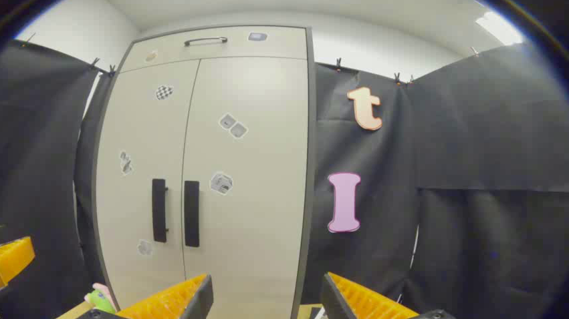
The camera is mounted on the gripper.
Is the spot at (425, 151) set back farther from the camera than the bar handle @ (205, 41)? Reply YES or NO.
YES
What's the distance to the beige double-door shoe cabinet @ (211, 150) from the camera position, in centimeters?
about 40 cm
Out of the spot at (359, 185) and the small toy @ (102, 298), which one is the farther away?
the spot at (359, 185)
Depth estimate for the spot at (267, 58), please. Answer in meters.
about 0.45 m
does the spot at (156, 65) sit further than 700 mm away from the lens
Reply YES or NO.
NO
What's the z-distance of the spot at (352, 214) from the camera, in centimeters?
about 93 cm
